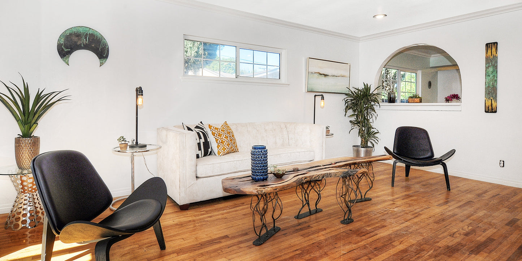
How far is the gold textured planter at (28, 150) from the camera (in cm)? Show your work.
Endpoints: (27, 137), (27, 169)
Real size ≈ 28.0 cm
Apparent size = 169 - 137 = 32 px
Focal length ≈ 310 px
Depth = focal length × real size / apparent size = 310 × 28.0 / 32 = 271.2 cm
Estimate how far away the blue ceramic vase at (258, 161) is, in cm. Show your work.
Endpoints: (259, 145), (259, 181)
Real size ≈ 29.1 cm
Apparent size = 181 - 145 = 36 px
Depth = focal length × real size / apparent size = 310 × 29.1 / 36 = 250.6 cm
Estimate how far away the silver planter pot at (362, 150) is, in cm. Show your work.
Endpoints: (352, 150), (373, 150)
Real size ≈ 38.6 cm
Apparent size = 373 - 352 = 21 px
Depth = focal length × real size / apparent size = 310 × 38.6 / 21 = 569.8 cm
